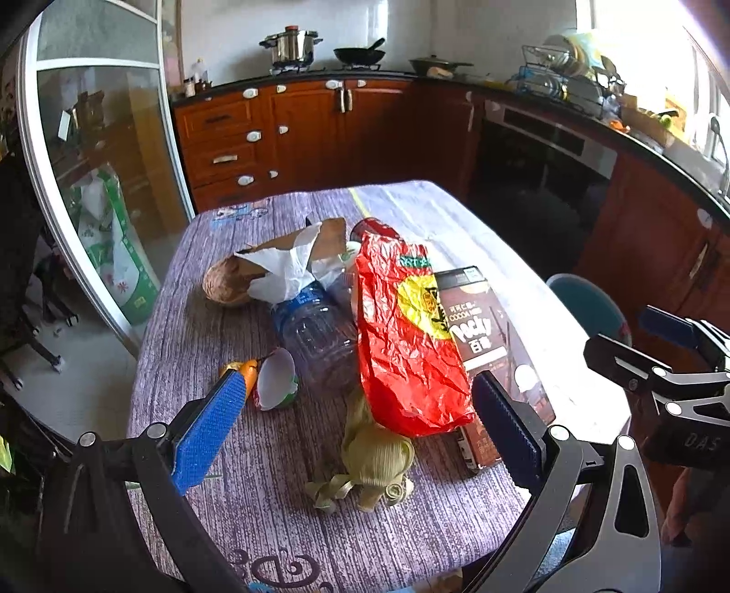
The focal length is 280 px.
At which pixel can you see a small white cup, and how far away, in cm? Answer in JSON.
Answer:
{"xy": [276, 378], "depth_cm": 24.5}

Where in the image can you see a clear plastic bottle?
(319, 337)

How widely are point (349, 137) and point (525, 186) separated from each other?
0.892 m

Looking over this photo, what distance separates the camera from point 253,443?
8.36 inches

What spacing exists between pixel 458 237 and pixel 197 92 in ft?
5.161

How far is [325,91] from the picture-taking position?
3.510 ft

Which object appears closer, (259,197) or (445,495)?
(445,495)

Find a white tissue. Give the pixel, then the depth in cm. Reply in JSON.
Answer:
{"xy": [283, 269], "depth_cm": 22.1}

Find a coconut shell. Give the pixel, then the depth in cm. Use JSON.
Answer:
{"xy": [224, 284], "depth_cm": 35.5}

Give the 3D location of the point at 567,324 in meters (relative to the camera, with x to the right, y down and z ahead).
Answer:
(0.294, 0.039, 0.311)

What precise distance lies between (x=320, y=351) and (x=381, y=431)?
81 mm

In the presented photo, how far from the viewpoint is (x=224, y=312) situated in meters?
0.325

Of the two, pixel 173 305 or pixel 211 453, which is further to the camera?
pixel 173 305

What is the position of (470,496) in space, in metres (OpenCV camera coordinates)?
(0.094, 0.166, 0.176)

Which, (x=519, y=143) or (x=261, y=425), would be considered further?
(x=519, y=143)

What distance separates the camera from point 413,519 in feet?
0.546

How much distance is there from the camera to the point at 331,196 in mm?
550

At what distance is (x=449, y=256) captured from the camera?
41.0 cm

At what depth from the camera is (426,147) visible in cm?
132.4

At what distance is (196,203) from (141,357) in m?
1.226

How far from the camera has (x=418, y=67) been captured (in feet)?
4.219

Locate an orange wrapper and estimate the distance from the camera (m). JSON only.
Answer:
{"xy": [248, 370], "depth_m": 0.241}
